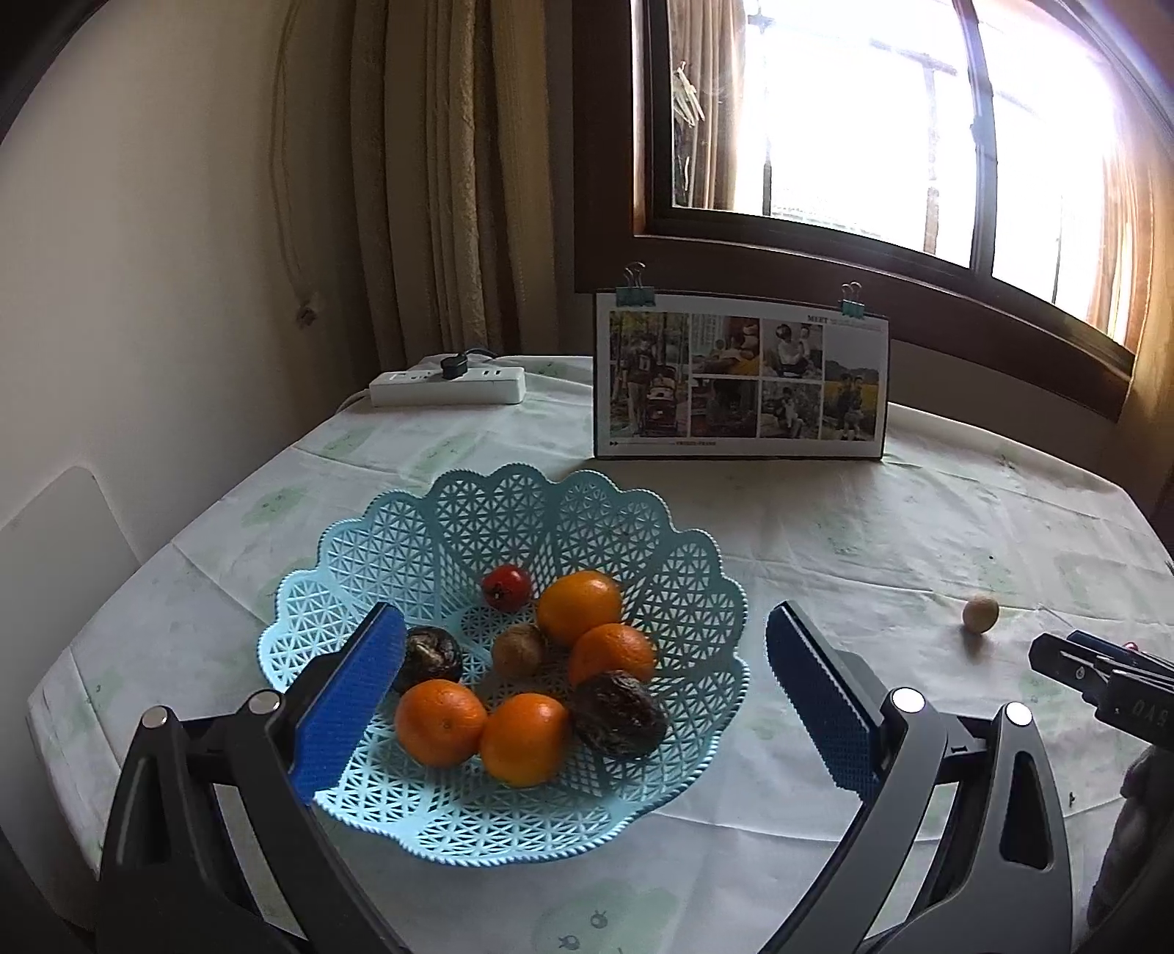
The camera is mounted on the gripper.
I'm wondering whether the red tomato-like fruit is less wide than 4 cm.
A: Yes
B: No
A
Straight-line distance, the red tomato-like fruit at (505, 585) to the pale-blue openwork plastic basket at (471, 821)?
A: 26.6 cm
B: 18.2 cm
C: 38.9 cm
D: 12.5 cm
D
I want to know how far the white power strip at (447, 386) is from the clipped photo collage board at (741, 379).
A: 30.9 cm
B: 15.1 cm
A
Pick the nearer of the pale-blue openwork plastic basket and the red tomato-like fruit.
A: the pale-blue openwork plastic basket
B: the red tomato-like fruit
A
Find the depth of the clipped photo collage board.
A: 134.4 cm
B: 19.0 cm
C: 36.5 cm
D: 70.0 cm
C
